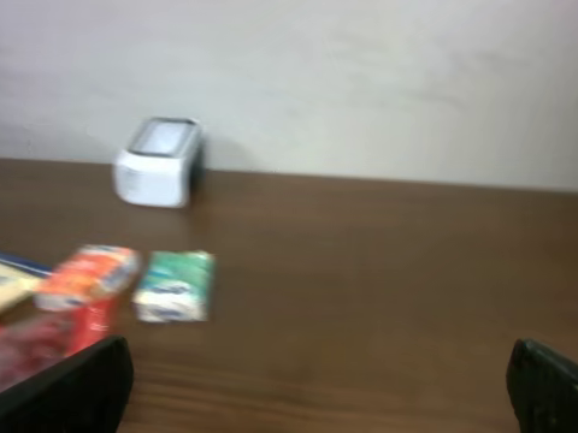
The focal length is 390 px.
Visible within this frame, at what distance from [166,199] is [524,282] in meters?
0.44

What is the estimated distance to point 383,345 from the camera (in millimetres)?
321

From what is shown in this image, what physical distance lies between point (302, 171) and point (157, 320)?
1.190 ft

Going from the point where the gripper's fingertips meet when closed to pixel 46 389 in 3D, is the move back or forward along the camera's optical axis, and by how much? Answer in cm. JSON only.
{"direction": "back", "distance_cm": 2.4}

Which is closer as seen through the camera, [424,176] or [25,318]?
[25,318]

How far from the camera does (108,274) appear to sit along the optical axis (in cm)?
36.8

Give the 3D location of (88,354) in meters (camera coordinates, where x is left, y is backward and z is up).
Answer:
(0.041, -0.084, -0.028)

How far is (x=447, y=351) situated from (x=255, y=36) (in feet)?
1.54

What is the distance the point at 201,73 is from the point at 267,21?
0.12m

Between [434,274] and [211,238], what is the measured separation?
0.26m

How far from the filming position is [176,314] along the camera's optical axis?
339mm

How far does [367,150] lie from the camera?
1.992 feet

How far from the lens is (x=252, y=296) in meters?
0.38

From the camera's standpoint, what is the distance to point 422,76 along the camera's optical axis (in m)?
0.54

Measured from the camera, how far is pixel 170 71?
1.942 ft

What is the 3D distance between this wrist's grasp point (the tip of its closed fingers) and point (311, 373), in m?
0.22

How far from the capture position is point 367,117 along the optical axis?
58.2cm

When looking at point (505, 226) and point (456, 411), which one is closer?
point (456, 411)

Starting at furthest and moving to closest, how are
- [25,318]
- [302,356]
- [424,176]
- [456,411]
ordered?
[424,176] > [25,318] > [302,356] > [456,411]

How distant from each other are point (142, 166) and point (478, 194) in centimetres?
48.2

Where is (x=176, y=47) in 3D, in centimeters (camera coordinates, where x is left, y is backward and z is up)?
(16.1, -57.4, 24.4)

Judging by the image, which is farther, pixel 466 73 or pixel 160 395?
pixel 466 73

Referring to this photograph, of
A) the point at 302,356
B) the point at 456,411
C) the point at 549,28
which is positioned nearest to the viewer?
the point at 456,411

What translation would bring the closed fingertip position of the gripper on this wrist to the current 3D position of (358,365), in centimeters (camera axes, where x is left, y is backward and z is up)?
(-4.8, -20.9, -8.3)

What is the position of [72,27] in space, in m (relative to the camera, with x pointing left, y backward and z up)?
(0.310, -0.582, 0.274)

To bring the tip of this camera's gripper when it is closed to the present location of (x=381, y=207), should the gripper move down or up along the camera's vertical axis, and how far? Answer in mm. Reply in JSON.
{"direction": "up", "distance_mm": 47}

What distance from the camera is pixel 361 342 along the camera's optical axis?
32.4cm
